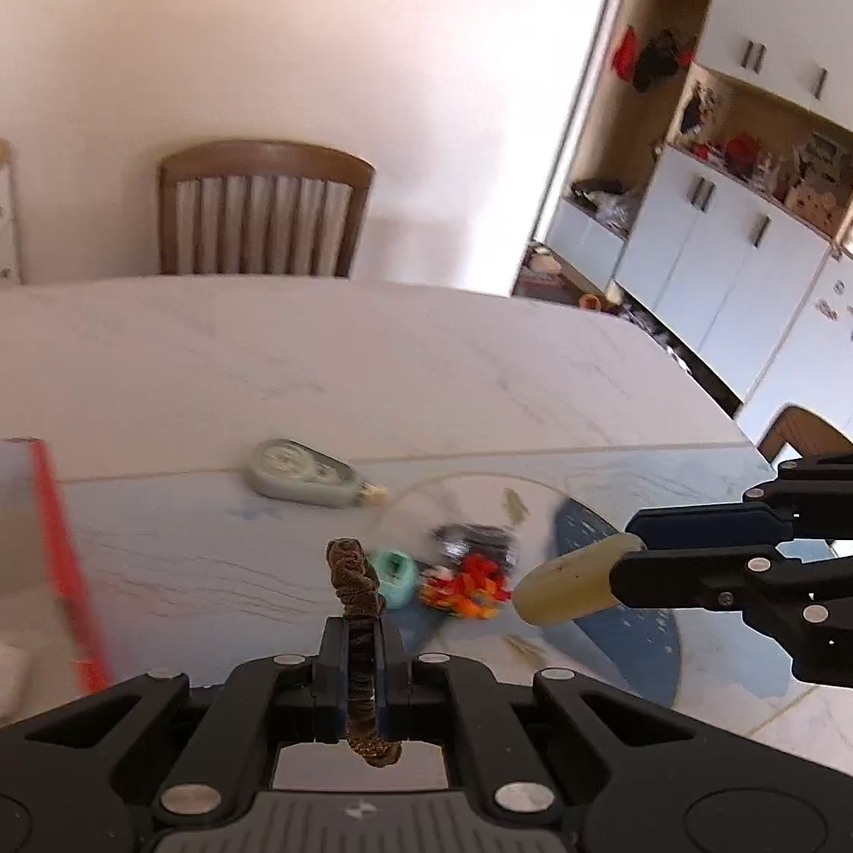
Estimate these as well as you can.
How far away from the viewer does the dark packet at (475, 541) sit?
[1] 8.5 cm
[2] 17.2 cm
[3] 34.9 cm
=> [3]
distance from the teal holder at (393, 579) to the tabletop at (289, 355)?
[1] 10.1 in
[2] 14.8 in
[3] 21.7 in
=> [1]
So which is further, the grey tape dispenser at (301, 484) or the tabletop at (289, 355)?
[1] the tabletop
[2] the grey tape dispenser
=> [1]
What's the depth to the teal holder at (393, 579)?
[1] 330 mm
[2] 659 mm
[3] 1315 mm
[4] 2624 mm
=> [1]
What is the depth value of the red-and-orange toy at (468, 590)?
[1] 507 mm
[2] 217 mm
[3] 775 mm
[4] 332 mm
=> [4]
